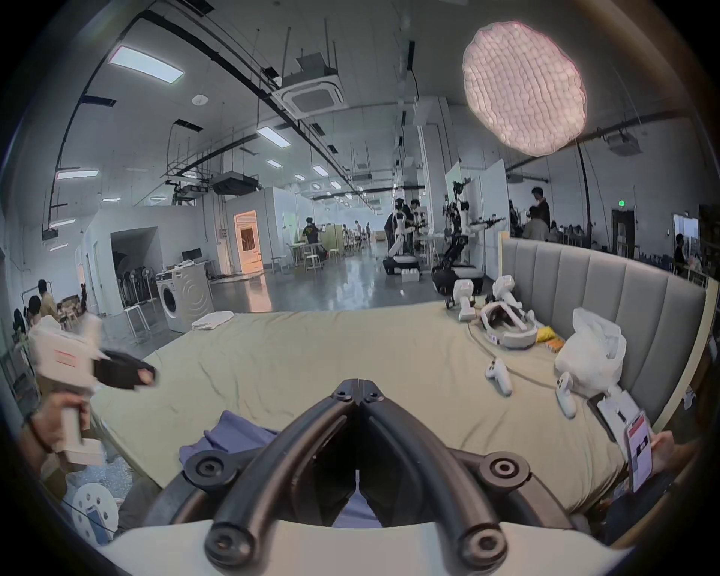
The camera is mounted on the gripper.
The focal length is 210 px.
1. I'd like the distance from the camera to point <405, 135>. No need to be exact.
around 229 in
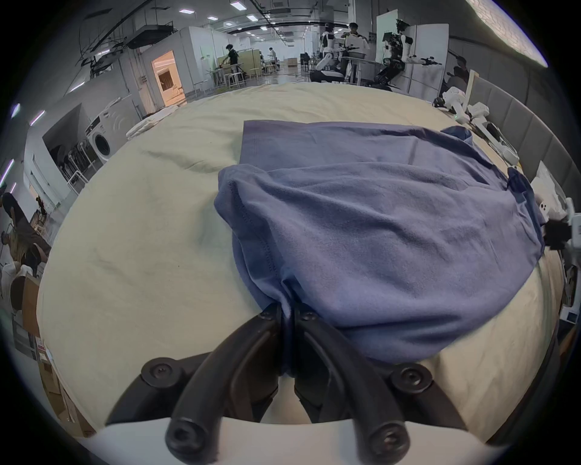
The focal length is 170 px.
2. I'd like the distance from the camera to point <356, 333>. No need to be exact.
around 3 in
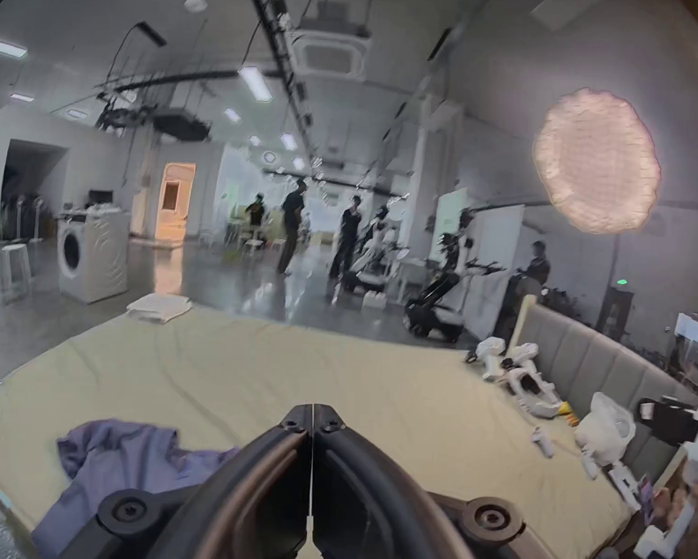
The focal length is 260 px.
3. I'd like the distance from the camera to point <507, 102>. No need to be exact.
around 180 in
